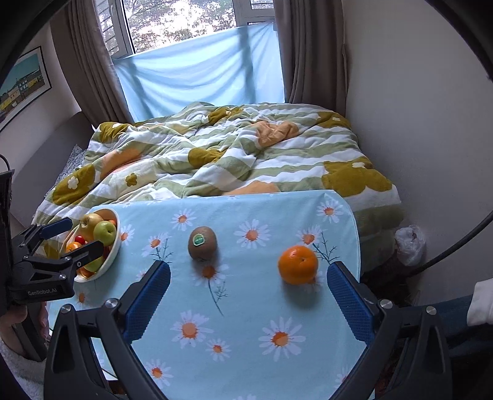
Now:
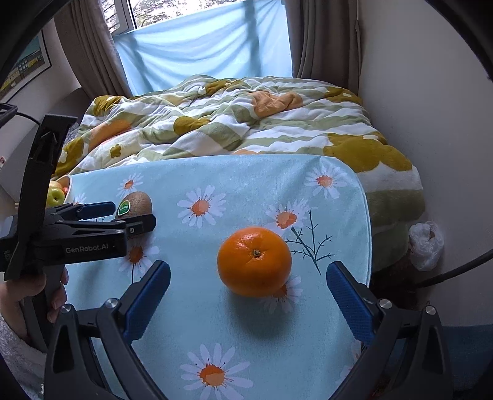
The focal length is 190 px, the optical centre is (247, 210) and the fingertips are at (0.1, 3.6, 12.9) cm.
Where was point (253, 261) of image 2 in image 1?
[302, 263]
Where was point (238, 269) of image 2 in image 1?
[295, 269]
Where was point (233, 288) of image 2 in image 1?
[289, 281]
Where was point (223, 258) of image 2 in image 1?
[283, 265]
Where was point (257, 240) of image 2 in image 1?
[300, 252]
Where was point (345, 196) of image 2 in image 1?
[343, 221]
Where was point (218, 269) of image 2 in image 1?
[279, 272]
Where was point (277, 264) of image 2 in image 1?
[313, 264]
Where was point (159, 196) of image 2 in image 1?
[217, 228]
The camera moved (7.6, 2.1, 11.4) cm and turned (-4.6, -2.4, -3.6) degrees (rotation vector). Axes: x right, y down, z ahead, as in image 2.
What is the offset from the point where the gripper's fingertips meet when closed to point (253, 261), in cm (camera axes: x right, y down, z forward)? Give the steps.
In image 1: (302, 263)
Lens distortion: too large to triangulate
Depth ~ 12.9 cm
Right of the camera ~ 0.5 cm
Down from the camera ~ 3.6 cm
Offset = (right, down, depth) - fingertips = (0.5, 3.6, 12.9) - (0.1, 3.6, 12.9) = (0.4, 0.0, 0.0) cm
Would the fingertips close on that exact spot? yes
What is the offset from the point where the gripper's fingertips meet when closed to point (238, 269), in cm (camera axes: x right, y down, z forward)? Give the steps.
In image 1: (295, 269)
Lens distortion: too large to triangulate
Depth ~ 13.0 cm
Right of the camera ~ -0.6 cm
Down from the camera ~ 4.2 cm
Offset = (right, down, depth) - fingertips = (-0.6, 4.2, 13.0) - (0.1, 3.6, 12.9) = (-0.7, 0.6, 0.1) cm
Would the fingertips close on that exact spot? yes
